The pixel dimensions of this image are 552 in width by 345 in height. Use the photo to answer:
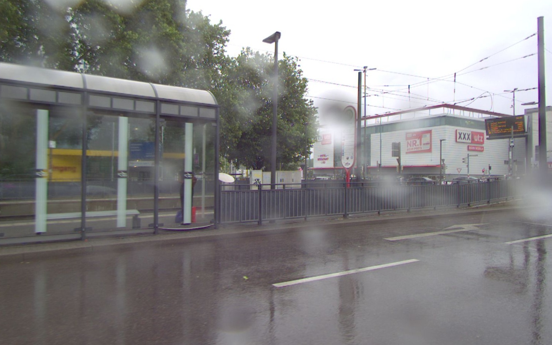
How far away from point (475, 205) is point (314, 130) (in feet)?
115

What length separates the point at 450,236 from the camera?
45.2 feet

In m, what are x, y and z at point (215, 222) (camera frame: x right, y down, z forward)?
(-1.40, 1.09, 8.57)

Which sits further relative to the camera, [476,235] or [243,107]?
[243,107]

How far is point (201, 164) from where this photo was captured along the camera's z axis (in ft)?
29.5

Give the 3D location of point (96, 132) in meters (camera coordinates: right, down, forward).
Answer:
(-3.45, -0.75, 7.00)

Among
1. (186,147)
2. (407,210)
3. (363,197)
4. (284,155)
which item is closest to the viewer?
(186,147)

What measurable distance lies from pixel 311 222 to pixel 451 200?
7104 millimetres

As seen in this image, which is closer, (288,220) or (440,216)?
(288,220)

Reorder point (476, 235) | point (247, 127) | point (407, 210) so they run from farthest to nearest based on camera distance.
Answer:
point (247, 127) > point (476, 235) > point (407, 210)

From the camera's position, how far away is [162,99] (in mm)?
7653

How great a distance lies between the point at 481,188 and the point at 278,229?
33.7 feet

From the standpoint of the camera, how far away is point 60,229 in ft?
24.2

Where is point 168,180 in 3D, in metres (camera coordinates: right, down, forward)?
(-6.02, 0.45, 20.68)

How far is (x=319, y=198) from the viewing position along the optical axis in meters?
10.2

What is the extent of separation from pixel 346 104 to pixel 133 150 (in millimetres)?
25937

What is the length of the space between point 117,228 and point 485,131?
1785 centimetres

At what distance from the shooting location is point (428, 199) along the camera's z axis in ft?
42.8

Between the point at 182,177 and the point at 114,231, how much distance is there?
73.5 inches

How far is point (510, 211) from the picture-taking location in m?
13.8

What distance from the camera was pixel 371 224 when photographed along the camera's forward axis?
32.7 feet

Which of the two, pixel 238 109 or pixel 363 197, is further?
pixel 238 109

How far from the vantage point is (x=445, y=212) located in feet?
41.1
